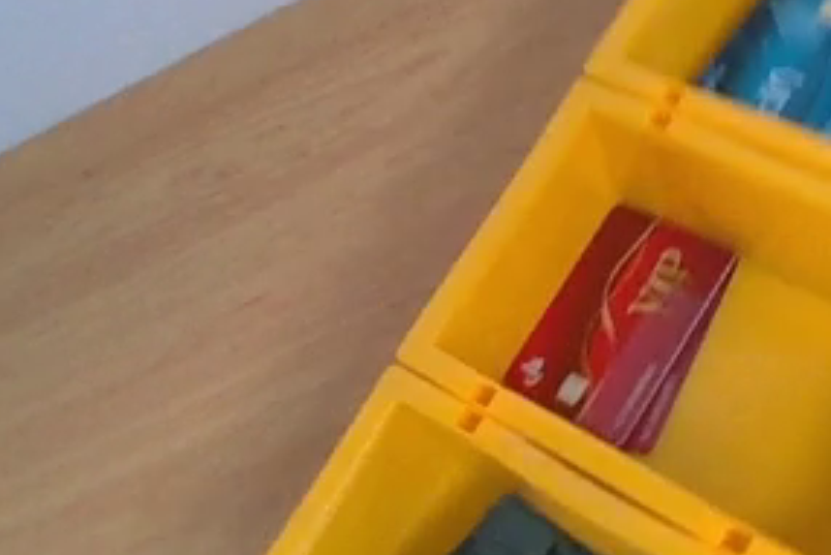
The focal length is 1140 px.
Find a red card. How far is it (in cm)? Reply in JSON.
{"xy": [608, 355], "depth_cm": 42.3}
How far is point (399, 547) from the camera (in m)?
0.398
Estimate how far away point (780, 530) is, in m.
0.389
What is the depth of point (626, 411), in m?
0.411
